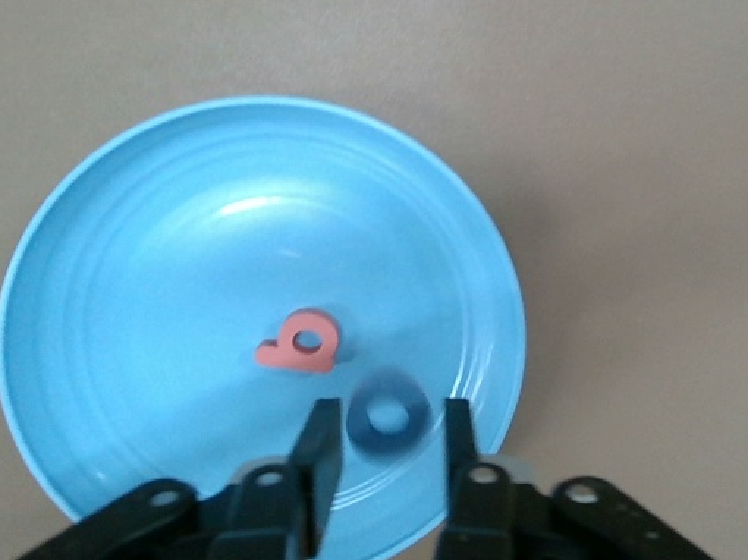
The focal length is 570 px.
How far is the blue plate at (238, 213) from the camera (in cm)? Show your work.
Physical span: about 19.5 cm
Opposite edges: (6, 278), (523, 363)
Span in the image = sqrt((523 - 6)^2 + (363 - 278)^2) = 524 px
Depth = focal length * physical span / span in the image = 570 * 19.5 / 524 = 21.2 cm
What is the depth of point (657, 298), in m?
0.27
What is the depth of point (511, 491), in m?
0.11
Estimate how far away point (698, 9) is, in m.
0.25
